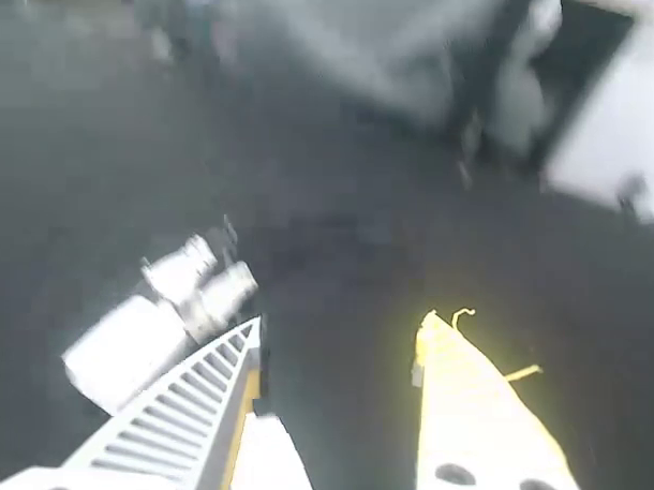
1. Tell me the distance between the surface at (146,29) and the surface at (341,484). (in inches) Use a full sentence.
The distance of the surface at (146,29) from the surface at (341,484) is about 18.8 in.
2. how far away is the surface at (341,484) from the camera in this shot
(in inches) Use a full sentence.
In camera coordinates, the surface at (341,484) has a depth of 9.2 in.
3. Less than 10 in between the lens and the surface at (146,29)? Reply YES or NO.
NO
